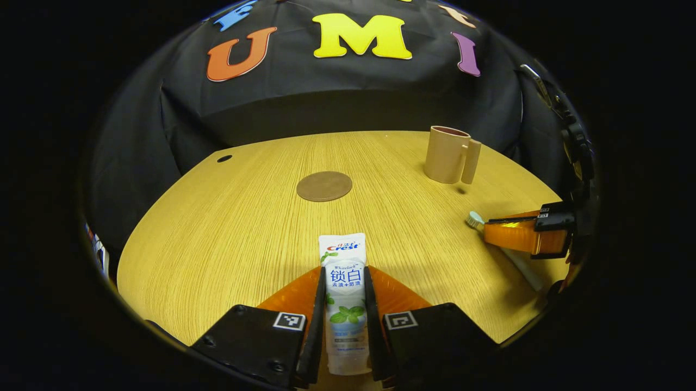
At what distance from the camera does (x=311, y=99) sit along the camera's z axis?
0.480m

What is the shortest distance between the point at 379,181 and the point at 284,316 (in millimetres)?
265

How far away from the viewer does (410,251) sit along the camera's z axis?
0.560 feet

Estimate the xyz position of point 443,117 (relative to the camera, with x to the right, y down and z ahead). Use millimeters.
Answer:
(405, -403, 560)

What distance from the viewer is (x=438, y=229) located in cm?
19.3

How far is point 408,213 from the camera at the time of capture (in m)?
0.222

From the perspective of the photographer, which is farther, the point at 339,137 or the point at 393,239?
the point at 339,137

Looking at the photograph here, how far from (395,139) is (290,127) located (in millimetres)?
366

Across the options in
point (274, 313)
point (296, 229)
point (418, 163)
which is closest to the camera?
point (274, 313)

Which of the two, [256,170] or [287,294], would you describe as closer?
[287,294]

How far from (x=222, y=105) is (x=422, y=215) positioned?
0.721m

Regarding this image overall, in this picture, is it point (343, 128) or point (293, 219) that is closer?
point (293, 219)

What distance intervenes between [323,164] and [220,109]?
50.9 centimetres

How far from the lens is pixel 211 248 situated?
0.565ft

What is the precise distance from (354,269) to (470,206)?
0.216 metres

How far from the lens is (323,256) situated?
144 millimetres

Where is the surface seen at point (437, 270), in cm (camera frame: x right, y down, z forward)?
(9.3, 7.9, 14.7)

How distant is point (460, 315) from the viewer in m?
0.056

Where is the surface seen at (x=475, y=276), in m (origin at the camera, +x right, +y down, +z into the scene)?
(0.138, 0.089, 0.132)

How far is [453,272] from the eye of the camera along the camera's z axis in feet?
0.467

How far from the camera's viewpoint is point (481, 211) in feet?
0.700

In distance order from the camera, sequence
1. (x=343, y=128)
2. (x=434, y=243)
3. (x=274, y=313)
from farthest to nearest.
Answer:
(x=343, y=128) > (x=434, y=243) > (x=274, y=313)

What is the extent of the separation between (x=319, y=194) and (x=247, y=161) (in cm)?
29.5
